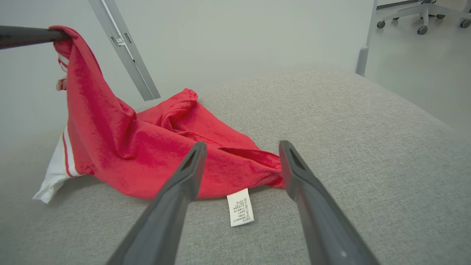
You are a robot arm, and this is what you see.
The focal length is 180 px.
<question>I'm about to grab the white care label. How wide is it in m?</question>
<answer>About 0.02 meters across.</answer>
